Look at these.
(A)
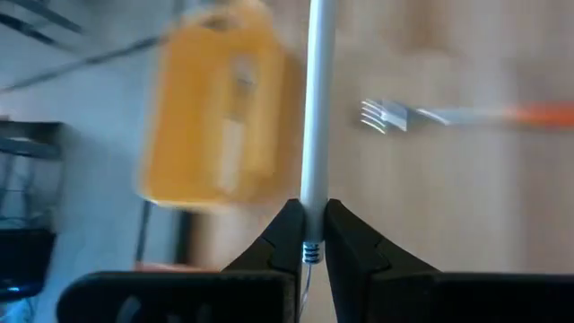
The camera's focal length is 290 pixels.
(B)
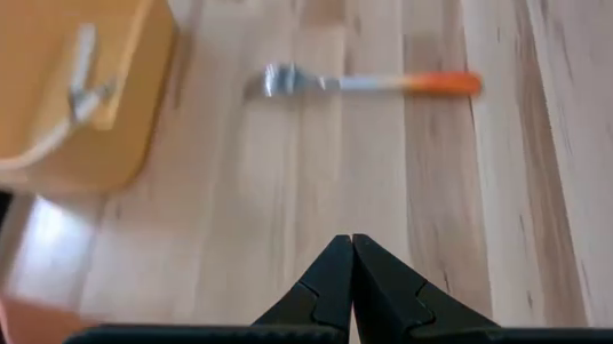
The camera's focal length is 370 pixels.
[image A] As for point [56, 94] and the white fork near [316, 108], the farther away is point [56, 94].
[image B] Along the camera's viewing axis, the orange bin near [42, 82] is 13.7 inches out.
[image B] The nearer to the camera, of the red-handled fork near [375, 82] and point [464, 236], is point [464, 236].
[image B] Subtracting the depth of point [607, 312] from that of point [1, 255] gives 4.6 inches.
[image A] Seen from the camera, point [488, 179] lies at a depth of 8.8 inches.
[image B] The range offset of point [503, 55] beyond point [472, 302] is 2.2 inches.
